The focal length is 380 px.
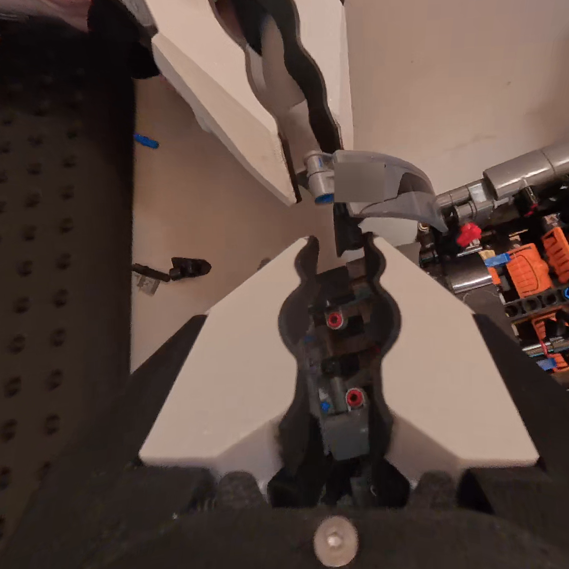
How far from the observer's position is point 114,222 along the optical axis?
0.245 metres

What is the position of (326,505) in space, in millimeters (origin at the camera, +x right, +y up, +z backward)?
(19, -91, -160)

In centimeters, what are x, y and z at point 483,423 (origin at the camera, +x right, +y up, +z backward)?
(3.6, -2.5, -6.5)

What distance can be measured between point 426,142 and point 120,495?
0.712ft

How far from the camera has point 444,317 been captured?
0.089 m

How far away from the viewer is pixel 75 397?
211 mm

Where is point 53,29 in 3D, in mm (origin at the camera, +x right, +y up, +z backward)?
(-154, 176, -285)

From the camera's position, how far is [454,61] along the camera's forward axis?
0.219 metres

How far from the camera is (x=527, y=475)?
5.7cm

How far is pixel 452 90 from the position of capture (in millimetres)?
215

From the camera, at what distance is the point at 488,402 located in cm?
6.8

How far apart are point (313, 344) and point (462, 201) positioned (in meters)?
0.092

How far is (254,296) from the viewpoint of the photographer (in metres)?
0.102

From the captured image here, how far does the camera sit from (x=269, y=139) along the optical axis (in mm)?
129

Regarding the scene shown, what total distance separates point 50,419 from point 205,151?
171mm
